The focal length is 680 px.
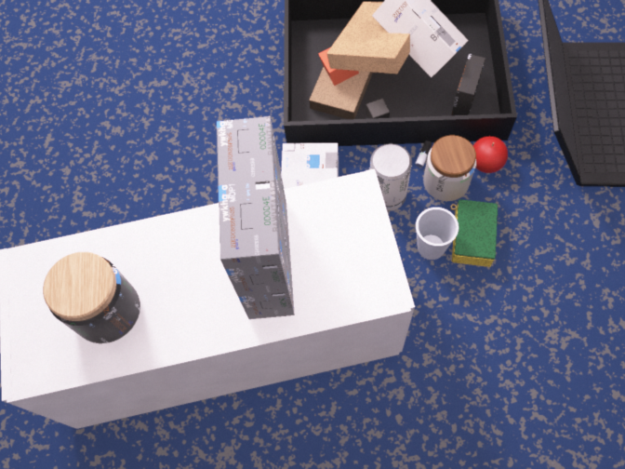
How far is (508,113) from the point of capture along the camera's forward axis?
118.0 centimetres

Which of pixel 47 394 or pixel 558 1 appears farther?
pixel 558 1

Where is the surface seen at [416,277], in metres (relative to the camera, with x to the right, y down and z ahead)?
(0.173, 0.072, 1.124)

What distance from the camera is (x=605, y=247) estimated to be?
1.13m

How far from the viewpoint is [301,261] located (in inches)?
35.25

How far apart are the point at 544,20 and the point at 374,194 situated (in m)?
0.45

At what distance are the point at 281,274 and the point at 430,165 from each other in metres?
0.48

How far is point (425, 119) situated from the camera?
3.803 feet

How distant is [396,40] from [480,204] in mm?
318

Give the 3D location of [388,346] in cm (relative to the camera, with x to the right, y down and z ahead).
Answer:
(11.3, 16.8, 101.0)

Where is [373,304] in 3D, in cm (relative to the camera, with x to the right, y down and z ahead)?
(7.8, 9.0, 86.6)

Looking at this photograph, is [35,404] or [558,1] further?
[558,1]

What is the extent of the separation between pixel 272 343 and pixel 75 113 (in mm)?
694

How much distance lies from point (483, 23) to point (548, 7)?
0.18 m

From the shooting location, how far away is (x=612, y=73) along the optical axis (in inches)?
49.34

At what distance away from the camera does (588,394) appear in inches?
40.70

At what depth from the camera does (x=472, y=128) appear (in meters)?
1.18

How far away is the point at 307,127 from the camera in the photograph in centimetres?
117.4

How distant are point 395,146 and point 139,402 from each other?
1.821 ft

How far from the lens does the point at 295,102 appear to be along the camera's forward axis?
4.177 ft
